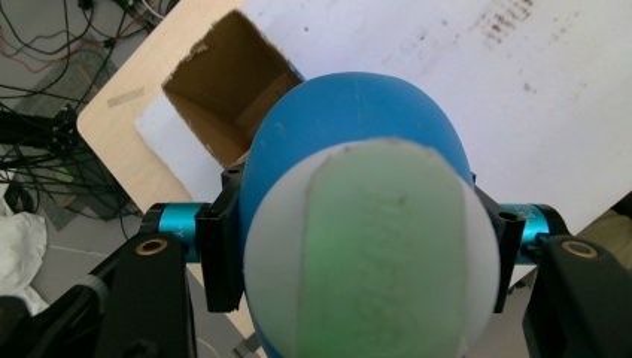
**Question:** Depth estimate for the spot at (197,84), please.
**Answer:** around 31.9 centimeters

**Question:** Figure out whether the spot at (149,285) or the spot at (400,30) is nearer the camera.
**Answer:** the spot at (149,285)

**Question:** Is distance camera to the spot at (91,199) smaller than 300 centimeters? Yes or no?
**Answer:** yes

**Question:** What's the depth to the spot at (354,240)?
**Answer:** around 5.8 centimeters

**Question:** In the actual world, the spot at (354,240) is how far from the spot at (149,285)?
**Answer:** around 4.0 centimeters

